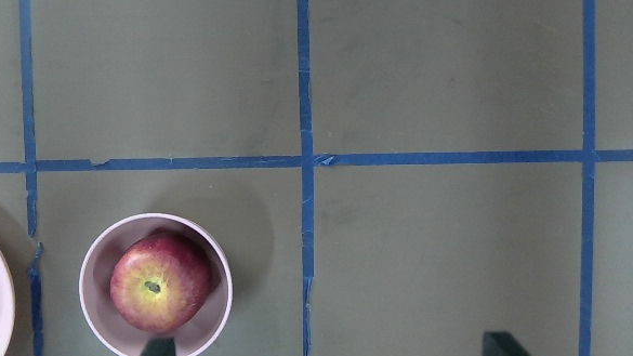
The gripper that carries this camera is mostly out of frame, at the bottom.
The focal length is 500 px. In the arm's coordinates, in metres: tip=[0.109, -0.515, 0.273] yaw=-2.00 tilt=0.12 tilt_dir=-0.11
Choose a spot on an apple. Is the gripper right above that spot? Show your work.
Apple: at (160, 278)
Spot straight below the gripper: (318, 236)
Offset right in the image ≈ -0.117 m
Offset up in the image ≈ -0.021 m
Image right, in the arm's axes = (cos(yaw), sin(yaw)) = (cos(-2.00), sin(-2.00)) = (-0.416, -0.909)
Image up, in the arm's axes = (-sin(yaw), cos(yaw)) = (0.909, -0.416)
Move = offset right × image right + offset up × image up = -0.117 × (-0.416, -0.909) + (-0.021) × (0.909, -0.416) = (0.030, 0.115) m
Target = tip + move = (0.109, -0.515) + (0.030, 0.115) = (0.139, -0.400) m
Length of the move = √(0.030² + 0.115²) = 0.119 m
Lined up (within 0.02 m)? 0.119 ≥ 0.02, so no
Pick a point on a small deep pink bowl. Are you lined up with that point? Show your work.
Small deep pink bowl: at (196, 334)
Spot straight below the gripper: (318, 236)
Offset right in the image ≈ -0.099 m
Offset up in the image ≈ -0.074 m
Image right, in the arm's axes = (cos(yaw), sin(yaw)) = (cos(-2.00), sin(-2.00)) = (-0.416, -0.909)
Image up, in the arm's axes = (-sin(yaw), cos(yaw)) = (0.909, -0.416)
Move = offset right × image right + offset up × image up = -0.099 × (-0.416, -0.909) + (-0.074) × (0.909, -0.416) = (-0.026, 0.121) m
Target = tip + move = (0.109, -0.515) + (-0.026, 0.121) = (0.083, -0.394) m
Length of the move = √((-0.026)² + 0.121²) = 0.124 m
Lined up (within 0.02 m)? 0.124 ≥ 0.02, so no
